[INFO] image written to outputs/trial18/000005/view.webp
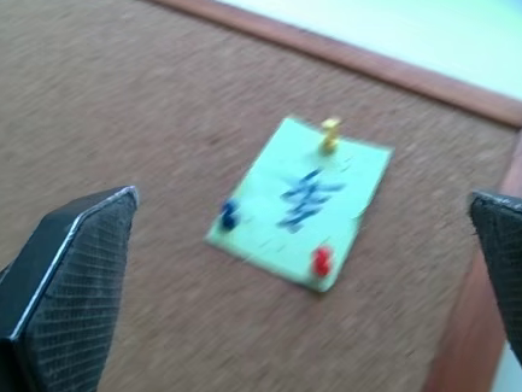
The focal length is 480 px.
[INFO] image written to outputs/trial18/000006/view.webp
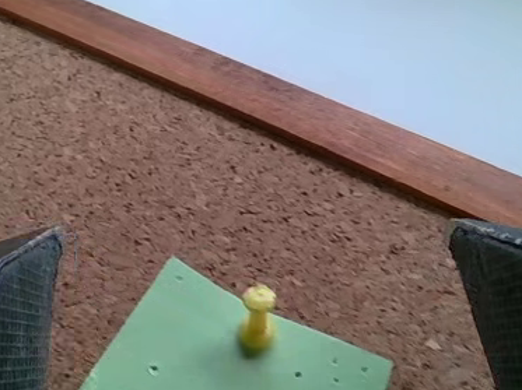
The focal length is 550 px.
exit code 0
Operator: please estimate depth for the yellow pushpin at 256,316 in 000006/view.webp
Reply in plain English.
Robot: 108mm or so.
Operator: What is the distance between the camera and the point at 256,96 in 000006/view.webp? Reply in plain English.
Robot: Its depth is about 152mm.
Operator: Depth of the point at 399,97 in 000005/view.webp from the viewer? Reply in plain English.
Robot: Around 234mm.
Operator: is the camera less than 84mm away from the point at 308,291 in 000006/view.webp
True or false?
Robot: false
